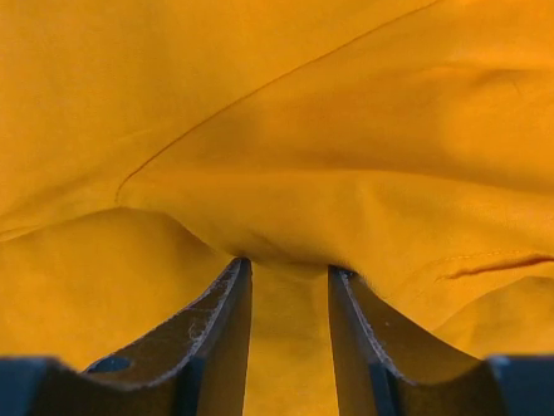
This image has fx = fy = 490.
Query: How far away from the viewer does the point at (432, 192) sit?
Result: About 16.1 centimeters
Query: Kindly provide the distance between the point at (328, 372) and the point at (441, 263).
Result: About 5.5 centimeters
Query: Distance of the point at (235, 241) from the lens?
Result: About 15.3 centimeters
